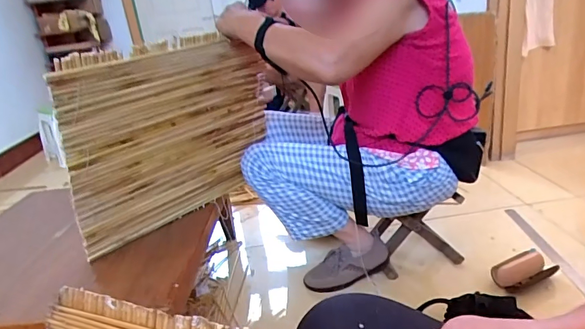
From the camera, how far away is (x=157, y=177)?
0.925 meters

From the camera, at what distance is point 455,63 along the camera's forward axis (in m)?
0.906

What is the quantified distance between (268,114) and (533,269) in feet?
2.504

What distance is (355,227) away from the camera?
42.14 inches

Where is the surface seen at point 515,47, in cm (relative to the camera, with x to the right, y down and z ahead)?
(88.8, -46.7, 166.0)

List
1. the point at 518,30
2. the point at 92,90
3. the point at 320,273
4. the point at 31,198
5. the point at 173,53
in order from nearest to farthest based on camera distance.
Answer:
the point at 92,90 < the point at 173,53 < the point at 320,273 < the point at 31,198 < the point at 518,30

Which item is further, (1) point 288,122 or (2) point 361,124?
(1) point 288,122

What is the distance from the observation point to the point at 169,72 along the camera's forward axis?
2.680ft

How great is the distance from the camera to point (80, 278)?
0.883 metres

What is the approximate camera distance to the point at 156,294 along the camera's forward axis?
0.754m

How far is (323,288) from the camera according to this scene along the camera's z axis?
3.501 feet

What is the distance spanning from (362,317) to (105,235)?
740mm

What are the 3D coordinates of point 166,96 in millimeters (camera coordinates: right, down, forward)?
(-254, -137, 841)

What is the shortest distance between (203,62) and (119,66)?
18.2 centimetres

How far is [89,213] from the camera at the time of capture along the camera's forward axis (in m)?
0.830

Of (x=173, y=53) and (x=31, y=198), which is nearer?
(x=173, y=53)

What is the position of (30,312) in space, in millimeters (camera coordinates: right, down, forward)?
(-555, 313, 883)

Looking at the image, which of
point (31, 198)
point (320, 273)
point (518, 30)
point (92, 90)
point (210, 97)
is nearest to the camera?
point (92, 90)

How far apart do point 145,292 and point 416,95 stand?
68.1cm

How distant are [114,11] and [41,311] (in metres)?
2.220

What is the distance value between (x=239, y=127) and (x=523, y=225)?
3.025ft

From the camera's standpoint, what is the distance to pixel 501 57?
5.306ft

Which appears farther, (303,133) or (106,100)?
(303,133)
